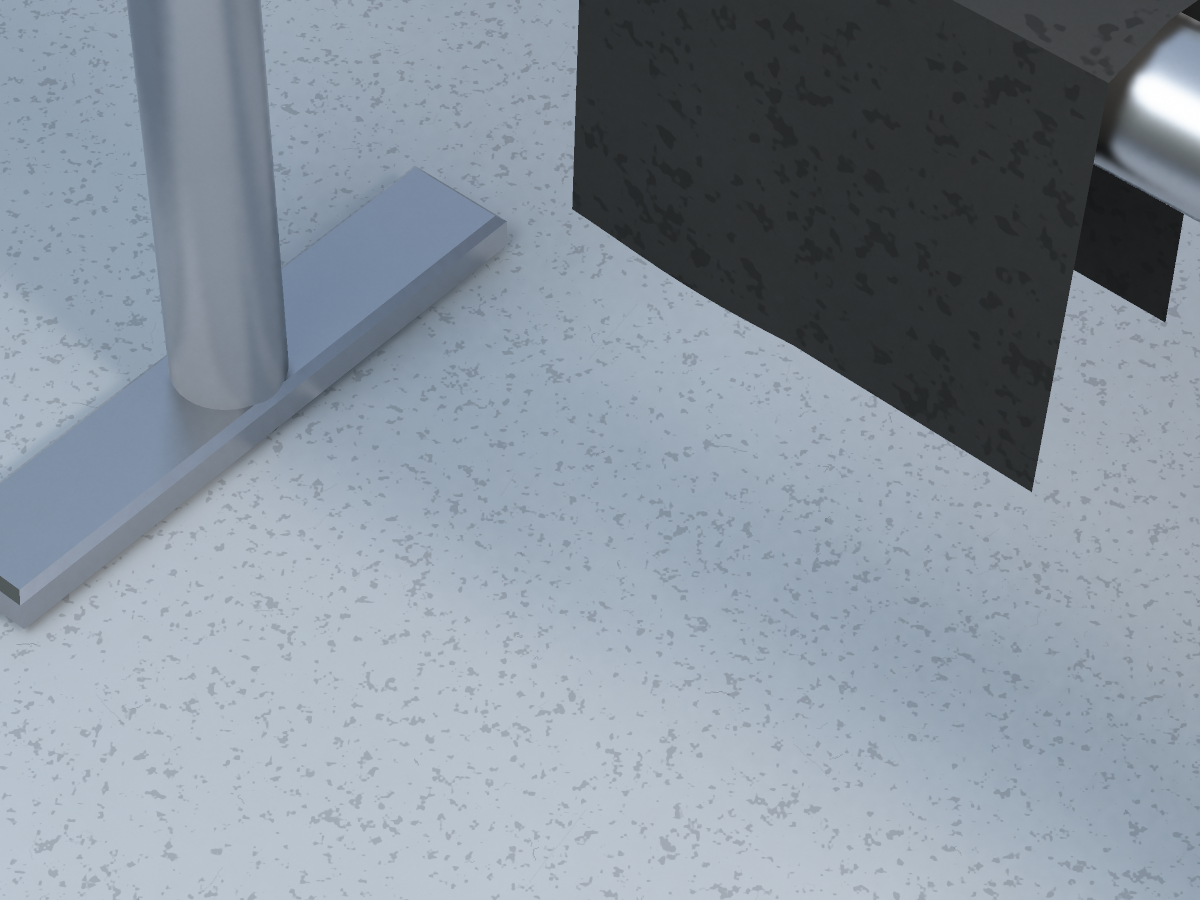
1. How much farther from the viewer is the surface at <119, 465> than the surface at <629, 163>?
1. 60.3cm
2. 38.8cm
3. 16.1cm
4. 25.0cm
3. 16.1cm
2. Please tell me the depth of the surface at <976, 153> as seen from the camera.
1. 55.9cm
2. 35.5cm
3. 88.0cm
1. 55.9cm
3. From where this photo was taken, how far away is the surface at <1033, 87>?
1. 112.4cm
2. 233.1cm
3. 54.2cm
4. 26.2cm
3. 54.2cm
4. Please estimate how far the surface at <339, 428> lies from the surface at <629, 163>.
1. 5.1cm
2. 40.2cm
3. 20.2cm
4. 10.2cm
3. 20.2cm
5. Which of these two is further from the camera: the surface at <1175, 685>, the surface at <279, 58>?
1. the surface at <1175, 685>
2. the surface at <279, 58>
2. the surface at <279, 58>
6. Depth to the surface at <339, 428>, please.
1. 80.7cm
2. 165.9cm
1. 80.7cm
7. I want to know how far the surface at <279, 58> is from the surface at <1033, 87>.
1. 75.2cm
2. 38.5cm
2. 38.5cm
